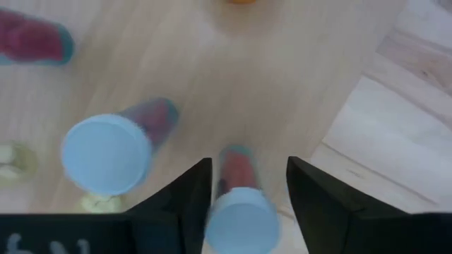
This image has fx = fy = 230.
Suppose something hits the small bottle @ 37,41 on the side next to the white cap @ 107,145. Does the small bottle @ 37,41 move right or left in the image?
left

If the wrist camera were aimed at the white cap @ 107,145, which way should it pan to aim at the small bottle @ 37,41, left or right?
left

